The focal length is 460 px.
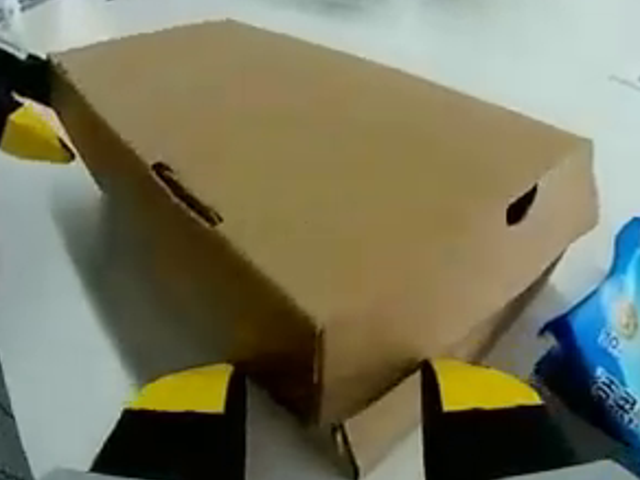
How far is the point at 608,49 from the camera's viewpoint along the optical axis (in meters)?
0.438

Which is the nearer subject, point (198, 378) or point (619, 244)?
point (198, 378)

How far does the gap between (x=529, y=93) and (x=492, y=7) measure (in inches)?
10.95

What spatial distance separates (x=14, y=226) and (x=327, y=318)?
34.6cm

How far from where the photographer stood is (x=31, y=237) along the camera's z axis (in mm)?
313

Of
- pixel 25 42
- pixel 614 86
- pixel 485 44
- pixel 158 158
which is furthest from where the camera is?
pixel 25 42

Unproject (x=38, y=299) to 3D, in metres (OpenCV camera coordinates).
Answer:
(-0.186, 0.046, 0.266)

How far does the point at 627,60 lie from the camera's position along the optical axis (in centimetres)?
41.5

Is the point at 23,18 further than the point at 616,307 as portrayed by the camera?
Yes

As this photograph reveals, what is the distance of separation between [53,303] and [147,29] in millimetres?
583

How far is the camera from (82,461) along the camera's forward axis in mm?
186

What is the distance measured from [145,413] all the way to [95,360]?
169 millimetres

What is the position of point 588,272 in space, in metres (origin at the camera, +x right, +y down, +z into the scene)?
(0.151, 0.024, 0.231)

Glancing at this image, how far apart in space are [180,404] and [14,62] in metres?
0.298

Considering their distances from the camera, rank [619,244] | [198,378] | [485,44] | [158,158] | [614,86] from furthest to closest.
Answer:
[485,44] > [614,86] > [619,244] > [158,158] > [198,378]

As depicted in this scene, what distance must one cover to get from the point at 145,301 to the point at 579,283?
0.247m

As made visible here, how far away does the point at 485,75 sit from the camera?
41.4 cm

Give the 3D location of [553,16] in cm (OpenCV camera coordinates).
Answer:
(32.7, -29.9, 52.6)

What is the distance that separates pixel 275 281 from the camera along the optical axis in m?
0.101

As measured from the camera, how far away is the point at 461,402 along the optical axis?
92 millimetres

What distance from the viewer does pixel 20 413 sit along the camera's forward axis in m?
0.204

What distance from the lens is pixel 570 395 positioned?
16.7cm
